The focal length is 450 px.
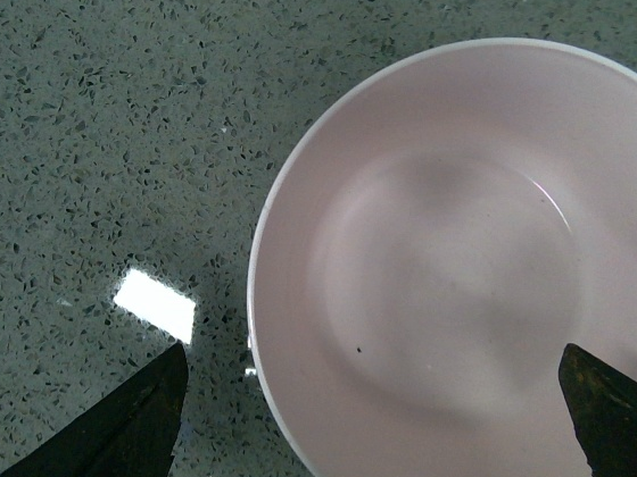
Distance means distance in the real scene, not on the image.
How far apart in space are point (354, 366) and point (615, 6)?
5.72 inches

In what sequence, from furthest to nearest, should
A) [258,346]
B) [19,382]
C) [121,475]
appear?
[19,382]
[258,346]
[121,475]

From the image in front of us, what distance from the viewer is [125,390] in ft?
0.268

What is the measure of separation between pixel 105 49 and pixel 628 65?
0.168 m

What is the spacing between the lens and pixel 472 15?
5.79 inches

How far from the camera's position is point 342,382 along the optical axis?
138 mm

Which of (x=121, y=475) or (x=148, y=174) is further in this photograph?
(x=148, y=174)

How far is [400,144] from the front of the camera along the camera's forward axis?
0.142m

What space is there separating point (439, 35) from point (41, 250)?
0.471 feet

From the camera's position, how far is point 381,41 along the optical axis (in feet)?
0.480

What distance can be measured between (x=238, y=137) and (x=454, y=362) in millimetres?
99

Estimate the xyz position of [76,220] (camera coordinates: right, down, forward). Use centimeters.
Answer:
(-7.6, -0.5, 14.3)

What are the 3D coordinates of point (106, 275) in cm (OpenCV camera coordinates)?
(-6.6, 1.2, 14.2)

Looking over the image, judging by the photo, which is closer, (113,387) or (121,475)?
(121,475)

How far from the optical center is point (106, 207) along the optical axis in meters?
0.143

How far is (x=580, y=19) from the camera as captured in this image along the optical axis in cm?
14.7

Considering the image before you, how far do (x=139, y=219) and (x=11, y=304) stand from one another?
1.89 inches

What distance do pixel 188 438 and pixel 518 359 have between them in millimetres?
108

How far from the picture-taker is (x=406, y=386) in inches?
5.56

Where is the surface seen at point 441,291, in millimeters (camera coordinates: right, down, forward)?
(39, 17, 143)

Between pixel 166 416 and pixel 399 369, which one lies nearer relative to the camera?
pixel 166 416

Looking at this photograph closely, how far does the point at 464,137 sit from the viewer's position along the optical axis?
0.141m

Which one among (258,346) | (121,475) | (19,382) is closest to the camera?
(121,475)
